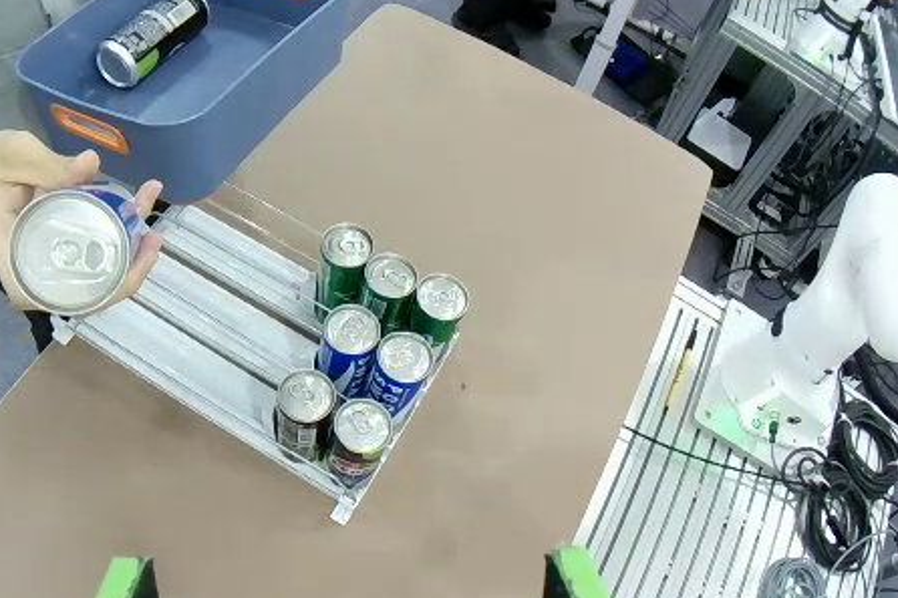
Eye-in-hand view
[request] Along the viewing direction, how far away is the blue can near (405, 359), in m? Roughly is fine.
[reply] Roughly 0.64 metres.
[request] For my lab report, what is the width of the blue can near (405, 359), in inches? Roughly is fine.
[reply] Probably around 2 inches.
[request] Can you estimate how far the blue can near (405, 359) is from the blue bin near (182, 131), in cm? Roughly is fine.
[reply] Approximately 28 centimetres.
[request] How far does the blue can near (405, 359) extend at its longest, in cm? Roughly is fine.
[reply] About 7 centimetres, I think.
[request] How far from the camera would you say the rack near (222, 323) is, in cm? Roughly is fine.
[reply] About 79 centimetres.
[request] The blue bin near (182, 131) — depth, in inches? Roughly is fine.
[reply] The blue bin near (182, 131) sits about 20 inches away.
